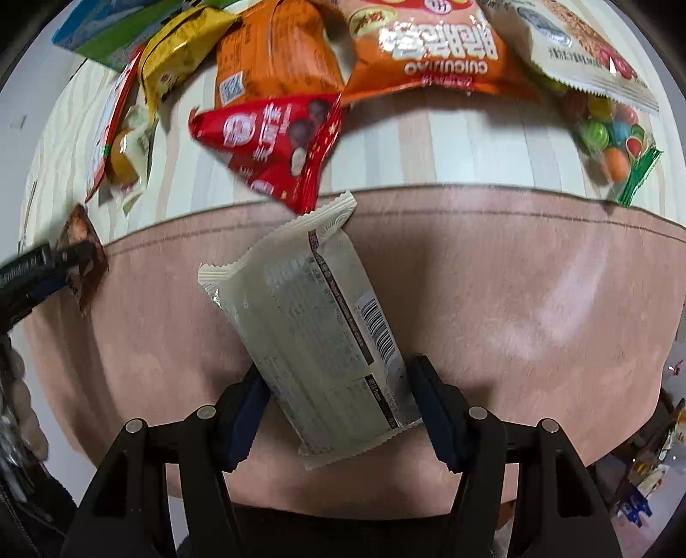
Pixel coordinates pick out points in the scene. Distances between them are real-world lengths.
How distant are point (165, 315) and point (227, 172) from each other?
0.317 feet

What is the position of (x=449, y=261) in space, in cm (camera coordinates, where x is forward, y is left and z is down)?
(10.9, -4.7, -1.3)

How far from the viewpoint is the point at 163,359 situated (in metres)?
0.15

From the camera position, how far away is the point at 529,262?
4.00 inches

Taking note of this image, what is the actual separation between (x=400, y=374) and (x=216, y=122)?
0.444ft

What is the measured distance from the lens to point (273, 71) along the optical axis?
0.10 metres

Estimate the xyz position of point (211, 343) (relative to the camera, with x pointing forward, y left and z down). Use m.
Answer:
(0.139, 0.076, 0.031)

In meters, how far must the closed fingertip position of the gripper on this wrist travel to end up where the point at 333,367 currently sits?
0.03

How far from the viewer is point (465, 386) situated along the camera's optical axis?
114mm

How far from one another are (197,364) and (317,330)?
3.82 inches

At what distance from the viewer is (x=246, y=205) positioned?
122 mm

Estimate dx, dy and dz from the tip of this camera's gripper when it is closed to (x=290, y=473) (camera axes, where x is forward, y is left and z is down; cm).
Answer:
(1.3, 3.5, 8.3)

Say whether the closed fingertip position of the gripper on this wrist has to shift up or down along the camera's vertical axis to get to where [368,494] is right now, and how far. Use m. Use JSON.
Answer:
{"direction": "down", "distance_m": 0.097}

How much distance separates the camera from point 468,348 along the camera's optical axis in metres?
0.11

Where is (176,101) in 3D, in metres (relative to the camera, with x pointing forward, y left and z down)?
(0.118, 0.111, -0.127)

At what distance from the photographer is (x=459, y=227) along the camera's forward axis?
106 mm

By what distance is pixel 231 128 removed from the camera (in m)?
0.09

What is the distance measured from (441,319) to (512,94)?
0.12m

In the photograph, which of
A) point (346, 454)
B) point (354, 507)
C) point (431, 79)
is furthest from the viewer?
point (354, 507)

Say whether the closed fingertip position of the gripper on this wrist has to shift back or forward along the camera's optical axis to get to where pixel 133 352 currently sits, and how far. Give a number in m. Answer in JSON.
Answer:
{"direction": "forward", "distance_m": 0.026}

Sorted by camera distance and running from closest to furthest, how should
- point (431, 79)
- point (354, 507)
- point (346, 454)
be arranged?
point (431, 79) → point (346, 454) → point (354, 507)

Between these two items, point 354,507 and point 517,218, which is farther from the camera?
point 354,507

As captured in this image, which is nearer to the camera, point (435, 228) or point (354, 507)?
point (435, 228)

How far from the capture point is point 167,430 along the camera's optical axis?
63mm

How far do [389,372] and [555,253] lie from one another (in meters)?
0.10
